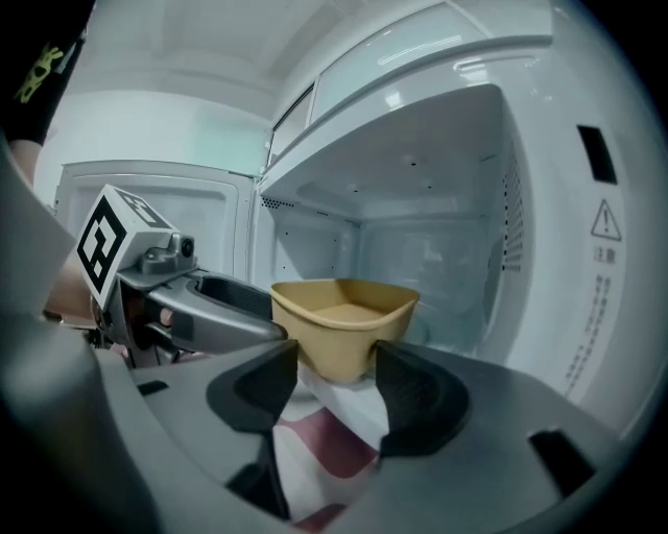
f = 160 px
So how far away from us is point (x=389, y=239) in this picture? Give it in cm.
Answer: 35.8 centimeters
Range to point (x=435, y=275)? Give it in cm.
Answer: 28.4 centimeters
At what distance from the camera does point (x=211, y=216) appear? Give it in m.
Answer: 0.194 meters
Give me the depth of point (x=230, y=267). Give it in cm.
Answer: 21.8 centimeters
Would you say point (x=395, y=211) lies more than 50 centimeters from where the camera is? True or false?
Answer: false
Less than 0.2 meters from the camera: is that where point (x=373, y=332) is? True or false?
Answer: true
